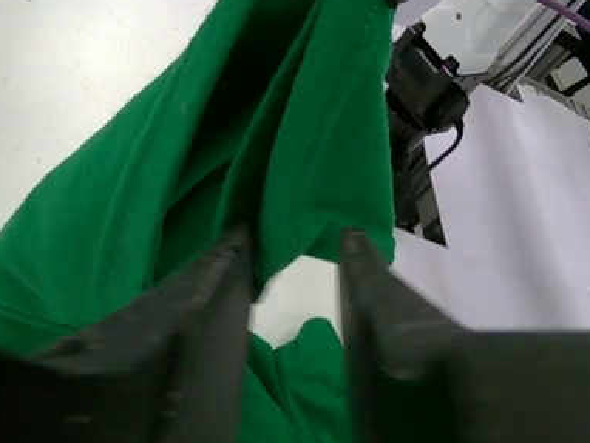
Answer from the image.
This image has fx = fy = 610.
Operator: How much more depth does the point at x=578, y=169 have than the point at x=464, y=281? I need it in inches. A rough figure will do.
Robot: 11 inches.
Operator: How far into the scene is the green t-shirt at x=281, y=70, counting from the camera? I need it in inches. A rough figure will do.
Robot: 5 inches.
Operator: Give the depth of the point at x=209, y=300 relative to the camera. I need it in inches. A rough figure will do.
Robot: 4 inches.
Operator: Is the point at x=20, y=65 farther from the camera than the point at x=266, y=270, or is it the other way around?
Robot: The point at x=20, y=65.
